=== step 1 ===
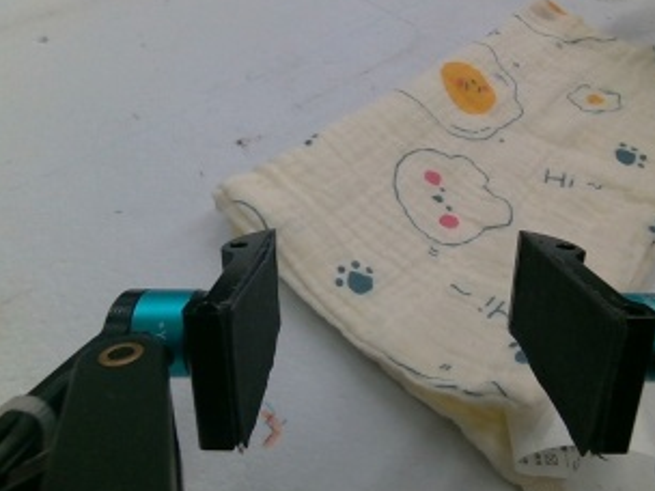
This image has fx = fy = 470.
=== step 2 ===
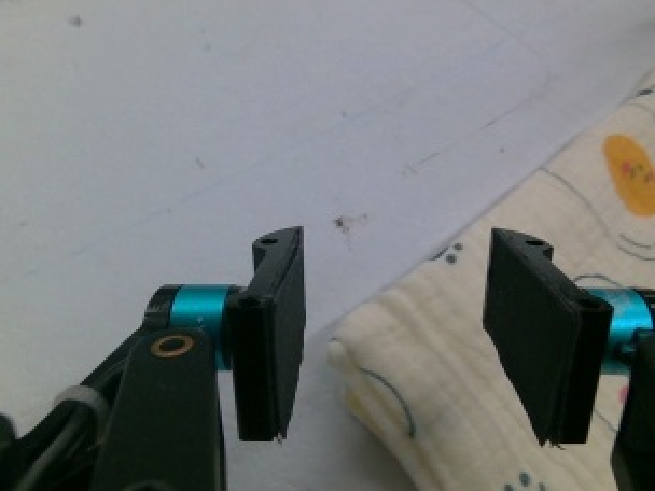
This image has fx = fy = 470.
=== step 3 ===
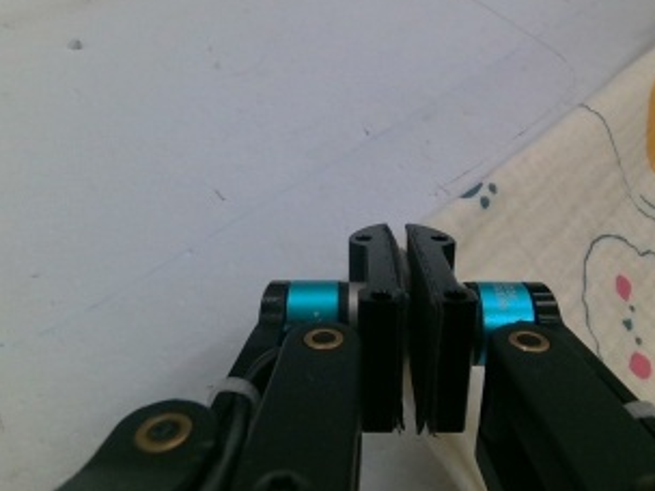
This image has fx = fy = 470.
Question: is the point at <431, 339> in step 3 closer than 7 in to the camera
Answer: yes

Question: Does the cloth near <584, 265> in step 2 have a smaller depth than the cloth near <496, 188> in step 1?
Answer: yes

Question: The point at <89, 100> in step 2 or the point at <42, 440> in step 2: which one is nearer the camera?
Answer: the point at <42, 440> in step 2

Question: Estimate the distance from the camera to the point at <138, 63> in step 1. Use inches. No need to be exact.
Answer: 11 in

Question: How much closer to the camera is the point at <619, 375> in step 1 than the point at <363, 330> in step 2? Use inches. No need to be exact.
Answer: 2 in

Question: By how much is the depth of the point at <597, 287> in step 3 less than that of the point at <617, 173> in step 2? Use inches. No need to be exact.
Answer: 1 in

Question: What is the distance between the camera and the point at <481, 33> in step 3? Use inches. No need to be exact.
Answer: 10 in

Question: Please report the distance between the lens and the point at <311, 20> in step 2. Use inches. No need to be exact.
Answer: 10 in

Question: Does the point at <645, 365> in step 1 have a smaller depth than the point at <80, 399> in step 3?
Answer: yes

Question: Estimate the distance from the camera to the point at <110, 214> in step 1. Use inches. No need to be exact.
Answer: 8 in

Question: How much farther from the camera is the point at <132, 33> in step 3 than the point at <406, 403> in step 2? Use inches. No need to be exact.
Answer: 4 in

